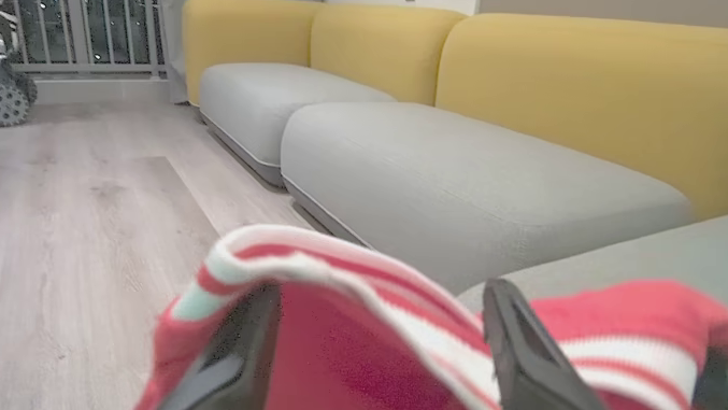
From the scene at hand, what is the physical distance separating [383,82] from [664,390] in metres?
2.312

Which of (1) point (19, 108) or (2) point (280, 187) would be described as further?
(1) point (19, 108)

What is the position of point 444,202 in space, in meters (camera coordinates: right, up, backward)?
(0.163, 0.005, -1.063)

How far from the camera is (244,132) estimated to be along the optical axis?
2156 mm

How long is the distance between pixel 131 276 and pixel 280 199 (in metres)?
0.669

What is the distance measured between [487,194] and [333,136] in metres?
0.629

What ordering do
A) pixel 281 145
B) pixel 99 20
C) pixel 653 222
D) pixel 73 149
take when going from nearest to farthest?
pixel 653 222
pixel 281 145
pixel 73 149
pixel 99 20

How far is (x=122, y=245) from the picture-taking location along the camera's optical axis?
60.33 inches

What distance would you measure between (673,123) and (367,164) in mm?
739

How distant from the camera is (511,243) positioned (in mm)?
903

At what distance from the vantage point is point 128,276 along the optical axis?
136.4 cm

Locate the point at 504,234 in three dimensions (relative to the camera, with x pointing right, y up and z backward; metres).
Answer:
(0.247, -0.051, -0.914)

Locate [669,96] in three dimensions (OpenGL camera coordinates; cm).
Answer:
(72.0, 25.8, -120.7)

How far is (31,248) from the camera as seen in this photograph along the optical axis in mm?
1493

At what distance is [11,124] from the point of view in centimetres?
279.2

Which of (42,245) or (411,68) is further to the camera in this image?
(411,68)

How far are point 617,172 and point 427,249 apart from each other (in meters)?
0.483

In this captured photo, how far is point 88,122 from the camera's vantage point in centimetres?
292.5

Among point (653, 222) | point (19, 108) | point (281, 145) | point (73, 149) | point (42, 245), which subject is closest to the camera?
point (653, 222)

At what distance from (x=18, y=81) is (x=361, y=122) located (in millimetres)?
2404

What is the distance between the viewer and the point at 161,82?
368.1cm

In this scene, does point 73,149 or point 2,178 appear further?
point 73,149

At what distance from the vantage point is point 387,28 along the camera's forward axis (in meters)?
2.292
